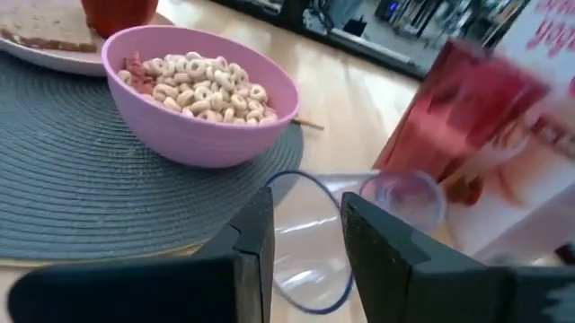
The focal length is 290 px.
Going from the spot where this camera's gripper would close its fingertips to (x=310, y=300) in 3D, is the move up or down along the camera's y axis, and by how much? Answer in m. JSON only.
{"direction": "down", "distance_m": 0.073}

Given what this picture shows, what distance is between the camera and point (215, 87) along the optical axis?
0.214 m

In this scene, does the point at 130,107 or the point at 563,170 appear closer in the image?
the point at 130,107

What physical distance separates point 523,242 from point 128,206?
1.074 feet

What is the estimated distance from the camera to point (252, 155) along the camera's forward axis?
23.1 cm

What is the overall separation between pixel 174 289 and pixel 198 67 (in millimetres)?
216

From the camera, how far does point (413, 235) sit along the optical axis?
0.074 meters

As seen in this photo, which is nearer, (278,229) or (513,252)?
(278,229)

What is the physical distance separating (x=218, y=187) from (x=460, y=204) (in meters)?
0.260

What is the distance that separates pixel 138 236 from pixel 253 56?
0.640 ft

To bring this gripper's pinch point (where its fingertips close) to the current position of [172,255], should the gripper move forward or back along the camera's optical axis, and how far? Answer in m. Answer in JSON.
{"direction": "forward", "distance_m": 0.072}

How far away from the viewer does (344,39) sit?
2.359 ft

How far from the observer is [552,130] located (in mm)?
245

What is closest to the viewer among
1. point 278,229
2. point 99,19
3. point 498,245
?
point 278,229

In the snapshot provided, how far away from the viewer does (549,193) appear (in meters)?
0.232

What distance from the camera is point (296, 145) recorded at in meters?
0.312

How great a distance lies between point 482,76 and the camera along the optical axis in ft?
0.741

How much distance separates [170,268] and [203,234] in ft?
0.566

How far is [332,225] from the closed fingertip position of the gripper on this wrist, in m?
0.146

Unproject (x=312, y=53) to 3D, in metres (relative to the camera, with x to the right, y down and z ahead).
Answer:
(0.055, -0.222, 0.605)

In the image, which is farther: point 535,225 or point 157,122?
point 535,225

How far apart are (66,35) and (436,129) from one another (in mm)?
368

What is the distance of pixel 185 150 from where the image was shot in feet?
0.646

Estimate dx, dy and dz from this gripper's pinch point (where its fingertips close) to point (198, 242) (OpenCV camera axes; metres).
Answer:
(-0.068, 0.036, 0.084)

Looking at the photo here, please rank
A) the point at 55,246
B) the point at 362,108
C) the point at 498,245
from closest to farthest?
1. the point at 55,246
2. the point at 498,245
3. the point at 362,108

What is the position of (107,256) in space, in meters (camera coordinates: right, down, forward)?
(-0.102, 0.055, 0.166)

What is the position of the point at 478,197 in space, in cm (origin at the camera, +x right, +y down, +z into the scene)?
(19.8, 3.9, 29.8)
